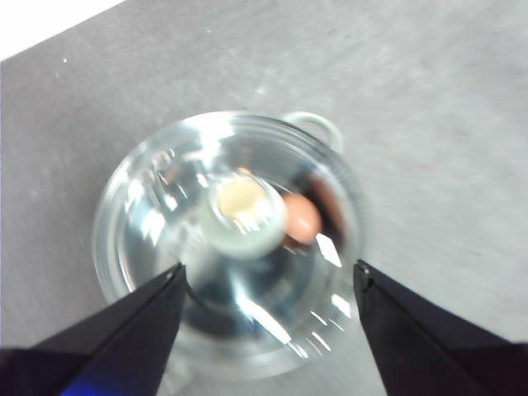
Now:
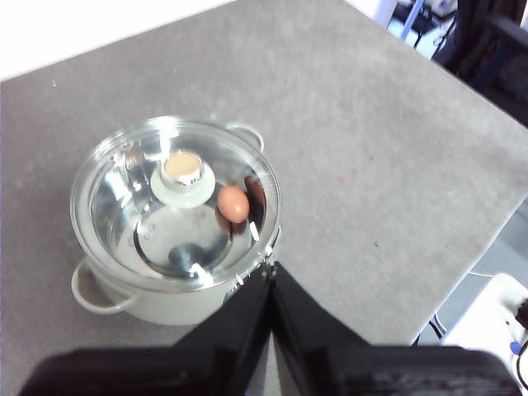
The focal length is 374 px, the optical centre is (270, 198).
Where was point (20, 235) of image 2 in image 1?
[42, 261]
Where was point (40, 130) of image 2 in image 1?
[53, 122]
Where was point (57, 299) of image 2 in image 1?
hidden
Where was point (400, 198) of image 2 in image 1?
[505, 189]
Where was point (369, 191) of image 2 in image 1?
[464, 182]
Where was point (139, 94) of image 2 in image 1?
[167, 66]
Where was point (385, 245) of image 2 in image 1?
[489, 255]
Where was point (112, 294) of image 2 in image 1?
hidden
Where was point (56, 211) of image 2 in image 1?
[82, 228]
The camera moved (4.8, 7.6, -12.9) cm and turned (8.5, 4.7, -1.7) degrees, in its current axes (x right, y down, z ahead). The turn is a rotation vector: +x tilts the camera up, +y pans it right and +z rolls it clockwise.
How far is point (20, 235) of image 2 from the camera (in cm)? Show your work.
In image 1: (42, 261)
Lens distortion: small
With the camera's turn undone = (42, 261) rotated by (-8.5, -4.7, 1.7) degrees = (-15, 317)
Shift in y = 317 − 235 = 82 px
Pixels from centre = 317 − 198 = 119 px
Depth = (focal length × move down − pixels from centre × move ahead) / shift = (374 × 7.6 − 119 × (-12.9)) / 82 = (2842.4 − (-1535.1)) / 82 = 4377.5 / 82 = 53.4 cm
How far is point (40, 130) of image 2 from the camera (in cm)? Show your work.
In image 1: (53, 122)
Lens distortion: small
With the camera's turn undone = (53, 122) rotated by (-8.5, -4.7, 1.7) degrees = (17, 169)
Shift in y = 169 − 130 = 39 px
Pixels from centre = 169 − 198 = -29 px
Depth = (focal length × move down − pixels from centre × move ahead) / shift = (374 × 7.6 − (-29) × (-12.9)) / 39 = (2842.4 − 374.1) / 39 = 2468.3 / 39 = 63.3 cm
